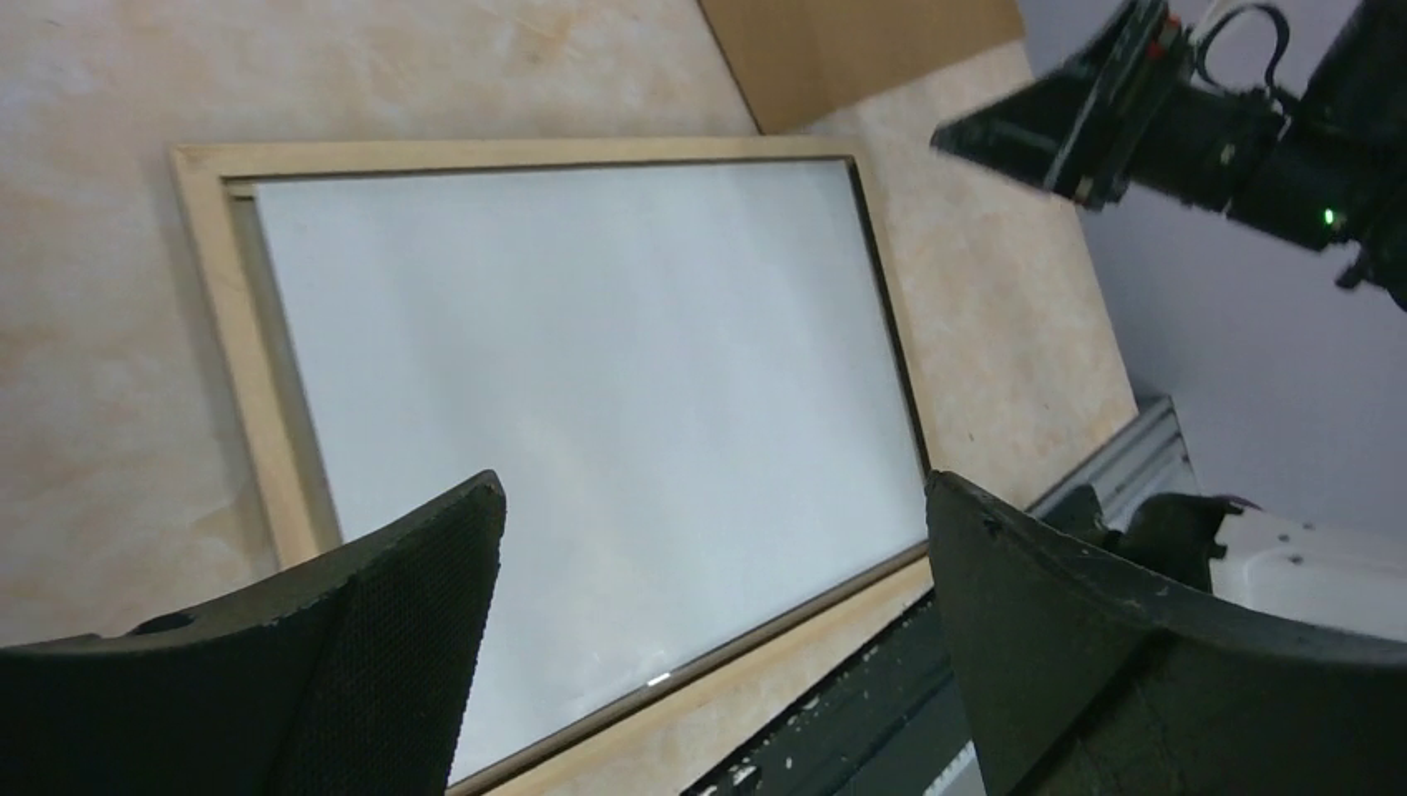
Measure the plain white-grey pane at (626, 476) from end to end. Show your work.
Physical size ≈ 30.2 cm
Endpoints: (548, 171), (675, 666)
Apparent size = √((675 - 548)² + (666 - 171)²) = 511 px
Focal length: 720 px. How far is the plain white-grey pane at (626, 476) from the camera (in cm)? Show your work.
Depth = focal length · physical size / apparent size = 720 · 30.2 / 511 = 42.6 cm
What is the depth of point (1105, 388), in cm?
74.2
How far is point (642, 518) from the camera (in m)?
0.427
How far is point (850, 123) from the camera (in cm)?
57.1
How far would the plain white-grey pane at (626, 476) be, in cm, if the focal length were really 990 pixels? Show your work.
Depth = focal length · physical size / apparent size = 990 · 30.2 / 511 = 58.5 cm
